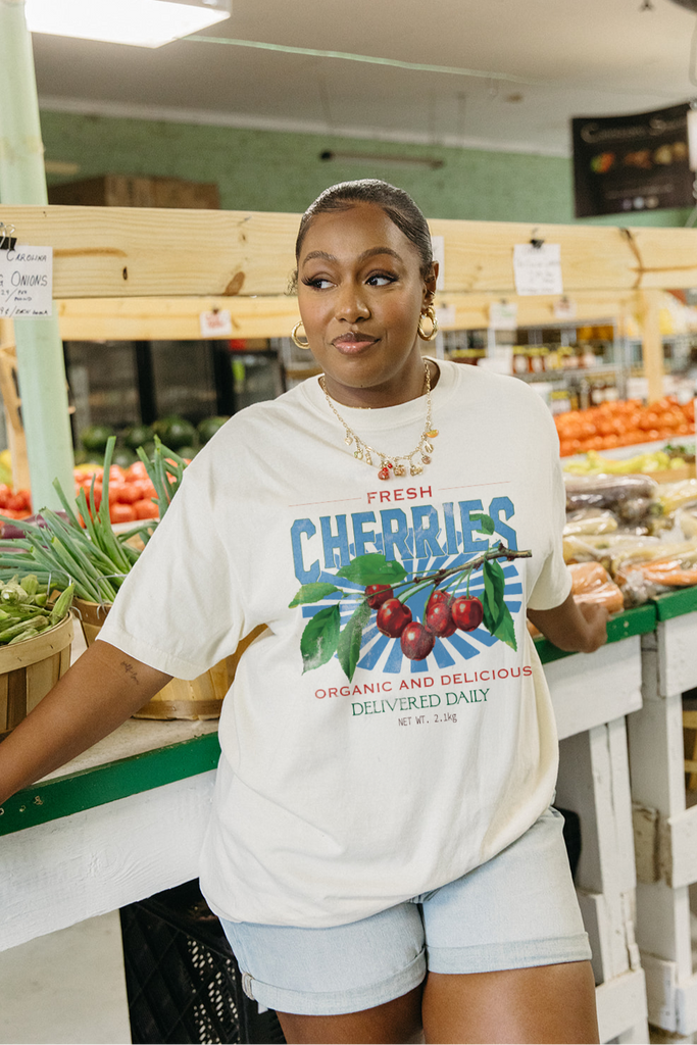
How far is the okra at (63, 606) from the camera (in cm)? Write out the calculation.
Edge pixels: (73, 584), (52, 624)
True span ≈ 7.5 cm
Span in pixels = √((73 − 52)² + (624 − 584)²) = 45 px
Focal length ≈ 990 px
Distance = focal length × true span ÷ span in pixels = 990 × 7.5 ÷ 45 = 165.0 cm
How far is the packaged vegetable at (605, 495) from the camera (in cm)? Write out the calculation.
Edge pixels: (565, 495), (654, 495)
True span ≈ 25.7 cm
Span in pixels = 654 − 565 = 89 px
Distance = focal length × true span ÷ span in pixels = 990 × 25.7 ÷ 89 = 285.9 cm
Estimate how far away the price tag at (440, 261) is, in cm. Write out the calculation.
Edge pixels: (437, 235), (439, 290)
True span ≈ 14.8 cm
Span in pixels = √((439 − 437)² + (290 − 235)²) = 55 px
Distance = focal length × true span ÷ span in pixels = 990 × 14.8 ÷ 55 = 266.4 cm
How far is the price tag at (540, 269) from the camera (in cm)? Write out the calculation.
Edge pixels: (543, 243), (543, 295)
True span ≈ 15.1 cm
Span in pixels = 295 − 243 = 52 px
Distance = focal length × true span ÷ span in pixels = 990 × 15.1 ÷ 52 = 287.5 cm
